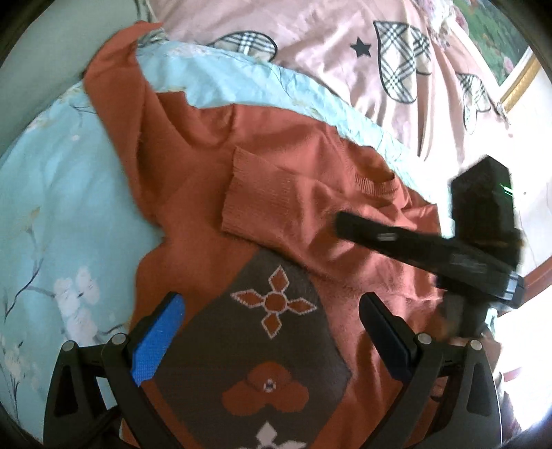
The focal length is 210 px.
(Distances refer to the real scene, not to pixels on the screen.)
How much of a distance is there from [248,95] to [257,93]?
2.1cm

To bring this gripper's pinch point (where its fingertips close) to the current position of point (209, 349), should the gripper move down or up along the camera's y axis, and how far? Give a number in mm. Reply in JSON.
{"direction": "down", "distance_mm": 49}

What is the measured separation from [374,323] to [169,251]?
136mm

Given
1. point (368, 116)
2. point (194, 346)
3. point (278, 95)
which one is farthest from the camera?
point (368, 116)

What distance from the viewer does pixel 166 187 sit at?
0.519 ft

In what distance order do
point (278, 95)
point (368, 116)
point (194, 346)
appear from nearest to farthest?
1. point (194, 346)
2. point (278, 95)
3. point (368, 116)

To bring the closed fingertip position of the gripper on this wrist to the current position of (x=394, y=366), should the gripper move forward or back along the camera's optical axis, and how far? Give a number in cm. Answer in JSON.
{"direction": "back", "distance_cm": 6.7}

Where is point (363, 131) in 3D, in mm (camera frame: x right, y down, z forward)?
(206, -225, 411)

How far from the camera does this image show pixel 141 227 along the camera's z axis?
162mm

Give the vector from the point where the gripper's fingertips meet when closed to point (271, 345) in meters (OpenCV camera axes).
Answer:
(-0.001, 0.056, 0.024)

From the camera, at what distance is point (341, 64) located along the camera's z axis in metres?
0.335

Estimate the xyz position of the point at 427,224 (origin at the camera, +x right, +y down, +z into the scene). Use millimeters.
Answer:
(335, -16, 373)

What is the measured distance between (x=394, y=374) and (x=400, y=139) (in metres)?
0.594

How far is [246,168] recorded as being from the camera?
0.197 metres

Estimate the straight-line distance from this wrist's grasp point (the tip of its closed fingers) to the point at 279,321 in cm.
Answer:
5.3

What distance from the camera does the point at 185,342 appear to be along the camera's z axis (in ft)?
0.415

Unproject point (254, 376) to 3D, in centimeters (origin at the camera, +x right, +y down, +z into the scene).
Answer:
(-1.4, 11.1, 13.6)

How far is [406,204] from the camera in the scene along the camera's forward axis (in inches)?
14.07

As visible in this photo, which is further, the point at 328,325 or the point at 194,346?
the point at 328,325

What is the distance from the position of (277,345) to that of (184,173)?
0.162 metres

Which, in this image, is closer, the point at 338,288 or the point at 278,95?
the point at 338,288

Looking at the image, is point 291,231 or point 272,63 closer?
point 291,231

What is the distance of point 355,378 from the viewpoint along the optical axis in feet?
0.558

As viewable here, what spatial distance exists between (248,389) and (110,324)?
117mm

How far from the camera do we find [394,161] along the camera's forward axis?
0.432m

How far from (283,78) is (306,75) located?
0.068 metres

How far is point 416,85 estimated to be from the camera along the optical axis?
32.5cm
